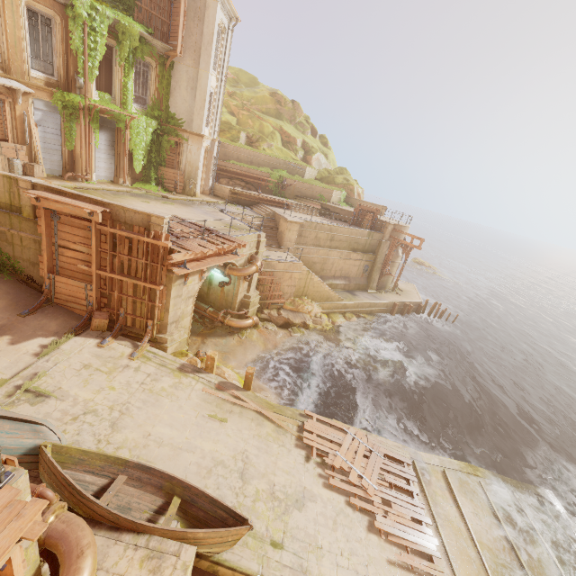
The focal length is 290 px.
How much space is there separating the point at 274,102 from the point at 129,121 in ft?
80.2

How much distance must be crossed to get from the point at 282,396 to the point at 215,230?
9474mm

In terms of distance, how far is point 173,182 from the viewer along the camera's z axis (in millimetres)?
22078

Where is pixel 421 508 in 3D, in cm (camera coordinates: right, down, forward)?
(512, 842, 1102)

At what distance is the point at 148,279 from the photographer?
11.6 meters

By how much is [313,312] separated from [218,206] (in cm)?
1129

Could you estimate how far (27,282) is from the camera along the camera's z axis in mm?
12203

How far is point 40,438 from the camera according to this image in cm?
707

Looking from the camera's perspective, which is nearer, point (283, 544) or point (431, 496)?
point (283, 544)

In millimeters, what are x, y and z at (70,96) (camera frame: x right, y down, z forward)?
(-11910, -10480, 15781)

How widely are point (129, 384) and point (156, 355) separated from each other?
5.98 ft

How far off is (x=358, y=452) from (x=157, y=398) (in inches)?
329

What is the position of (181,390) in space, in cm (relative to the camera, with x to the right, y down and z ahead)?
(-416, 398, 1123)

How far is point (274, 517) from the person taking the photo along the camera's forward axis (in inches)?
342

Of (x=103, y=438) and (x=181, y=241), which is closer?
(x=103, y=438)

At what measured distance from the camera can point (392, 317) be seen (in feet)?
95.2

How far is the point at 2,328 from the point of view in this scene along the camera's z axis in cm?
1037

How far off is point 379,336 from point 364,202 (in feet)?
52.7

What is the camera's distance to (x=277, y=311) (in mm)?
21234

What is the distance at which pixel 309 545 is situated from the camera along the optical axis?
845cm

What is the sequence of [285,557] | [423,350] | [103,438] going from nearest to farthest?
[285,557] → [103,438] → [423,350]

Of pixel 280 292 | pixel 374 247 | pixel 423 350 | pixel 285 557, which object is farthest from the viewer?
pixel 374 247
